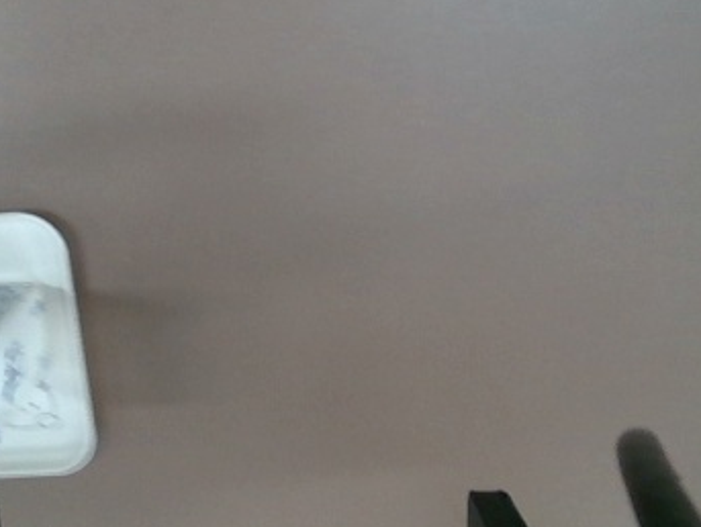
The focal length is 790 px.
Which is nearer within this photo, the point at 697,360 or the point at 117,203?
the point at 117,203

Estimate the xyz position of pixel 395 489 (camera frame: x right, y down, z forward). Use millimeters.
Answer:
(36, 186, 670)

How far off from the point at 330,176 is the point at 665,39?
25.7 centimetres

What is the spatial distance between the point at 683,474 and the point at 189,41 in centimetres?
52.3

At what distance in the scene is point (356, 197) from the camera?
23.39 inches

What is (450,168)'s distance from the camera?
591 millimetres

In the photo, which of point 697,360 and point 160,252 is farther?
point 697,360

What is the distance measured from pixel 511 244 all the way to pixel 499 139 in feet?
0.264

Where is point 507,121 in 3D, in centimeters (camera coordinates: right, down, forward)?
(11.4, -10.4, 58.2)

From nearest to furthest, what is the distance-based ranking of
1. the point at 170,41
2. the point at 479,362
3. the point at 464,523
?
the point at 170,41, the point at 479,362, the point at 464,523

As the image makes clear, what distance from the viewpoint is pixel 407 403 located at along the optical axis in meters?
0.647

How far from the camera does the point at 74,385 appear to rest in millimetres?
624

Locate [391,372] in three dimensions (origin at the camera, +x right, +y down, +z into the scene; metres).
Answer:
(0.031, 0.086, 0.638)

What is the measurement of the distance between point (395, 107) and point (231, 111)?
11.9cm

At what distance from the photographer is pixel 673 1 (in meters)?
0.562

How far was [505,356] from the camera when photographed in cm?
63.8

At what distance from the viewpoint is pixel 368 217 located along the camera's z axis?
59.9 centimetres

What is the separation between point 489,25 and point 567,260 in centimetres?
18.7

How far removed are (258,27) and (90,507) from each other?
0.422 meters

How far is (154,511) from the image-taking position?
0.669 meters

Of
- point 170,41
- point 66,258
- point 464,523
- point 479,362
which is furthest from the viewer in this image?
point 464,523

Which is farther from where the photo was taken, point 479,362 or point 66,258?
point 479,362

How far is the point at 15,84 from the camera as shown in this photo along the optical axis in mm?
557
